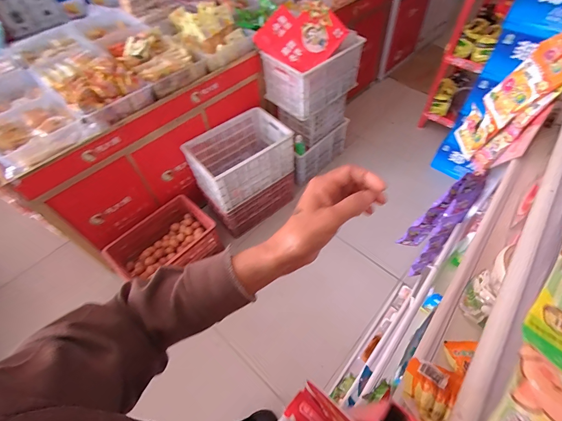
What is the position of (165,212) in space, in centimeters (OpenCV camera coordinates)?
(-60.3, 1.2, 158.6)

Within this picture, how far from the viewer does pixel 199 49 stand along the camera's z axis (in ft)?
4.436

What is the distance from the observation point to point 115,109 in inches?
47.03

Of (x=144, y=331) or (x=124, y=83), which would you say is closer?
(x=144, y=331)

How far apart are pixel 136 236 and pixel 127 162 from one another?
412mm

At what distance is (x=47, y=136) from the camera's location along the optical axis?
1.132m

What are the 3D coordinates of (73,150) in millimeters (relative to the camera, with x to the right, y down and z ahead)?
(-791, -228, 1161)

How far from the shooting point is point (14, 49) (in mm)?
1729

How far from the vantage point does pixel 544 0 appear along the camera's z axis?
3.727 feet

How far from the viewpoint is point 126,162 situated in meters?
1.313

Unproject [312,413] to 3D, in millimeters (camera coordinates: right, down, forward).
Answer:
(36, 235, 343)

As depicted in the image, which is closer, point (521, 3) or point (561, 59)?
point (561, 59)

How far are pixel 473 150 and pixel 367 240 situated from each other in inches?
77.60

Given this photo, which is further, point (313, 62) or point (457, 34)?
point (457, 34)

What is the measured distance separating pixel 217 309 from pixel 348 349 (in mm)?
1219

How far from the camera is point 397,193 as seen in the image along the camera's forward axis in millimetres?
2419

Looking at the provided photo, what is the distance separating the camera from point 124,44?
4.620 ft

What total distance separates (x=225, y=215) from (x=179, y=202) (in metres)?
0.266

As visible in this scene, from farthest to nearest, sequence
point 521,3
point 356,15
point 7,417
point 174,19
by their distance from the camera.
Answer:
point 356,15
point 174,19
point 521,3
point 7,417

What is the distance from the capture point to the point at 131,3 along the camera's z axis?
5.081 ft

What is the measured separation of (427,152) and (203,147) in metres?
1.685

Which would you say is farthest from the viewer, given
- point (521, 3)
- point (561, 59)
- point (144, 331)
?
point (521, 3)

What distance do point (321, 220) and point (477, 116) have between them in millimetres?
602
